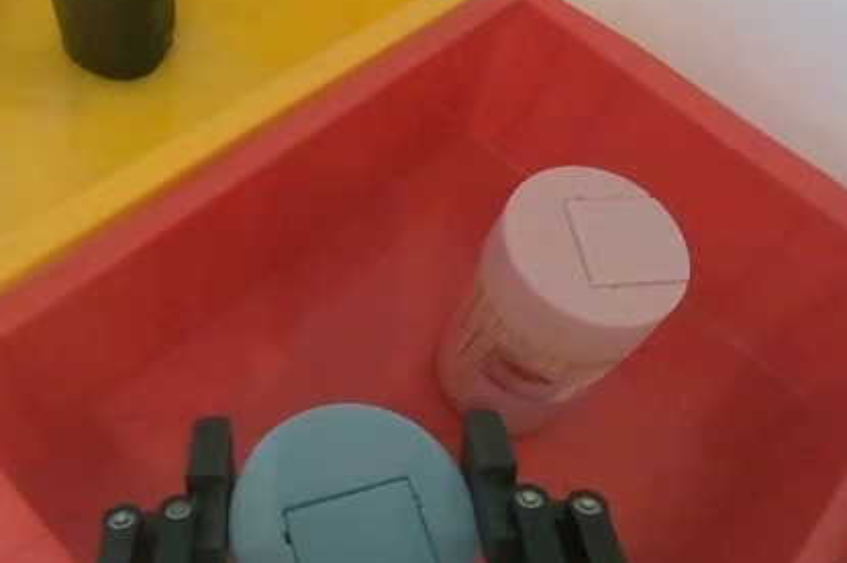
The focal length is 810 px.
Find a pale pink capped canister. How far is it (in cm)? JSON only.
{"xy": [576, 294], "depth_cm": 19.7}
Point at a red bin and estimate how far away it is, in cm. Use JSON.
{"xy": [27, 388], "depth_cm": 20.8}
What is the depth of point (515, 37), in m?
0.285
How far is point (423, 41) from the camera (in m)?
0.258
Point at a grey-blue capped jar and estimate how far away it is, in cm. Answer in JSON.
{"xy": [341, 519], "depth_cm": 15.2}
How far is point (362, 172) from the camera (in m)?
0.278
